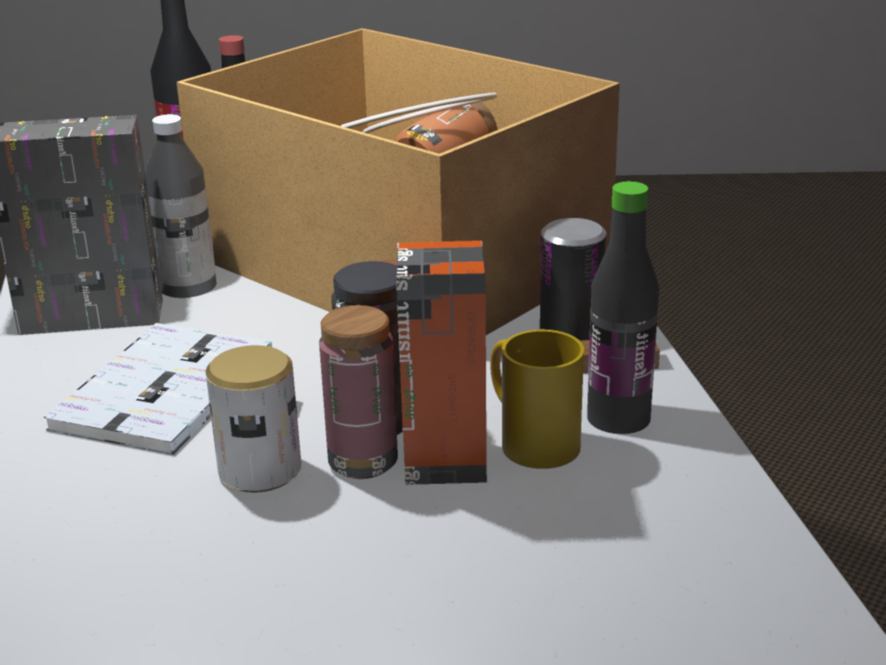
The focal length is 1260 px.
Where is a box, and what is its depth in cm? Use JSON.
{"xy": [77, 225], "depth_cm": 132.0}
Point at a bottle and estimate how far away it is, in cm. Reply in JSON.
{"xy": [623, 320], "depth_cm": 111.3}
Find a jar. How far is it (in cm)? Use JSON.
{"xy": [358, 391], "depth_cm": 106.3}
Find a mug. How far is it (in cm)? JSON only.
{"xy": [540, 397], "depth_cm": 108.5}
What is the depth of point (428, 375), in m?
1.051
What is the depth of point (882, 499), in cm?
251.8
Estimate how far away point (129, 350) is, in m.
1.303
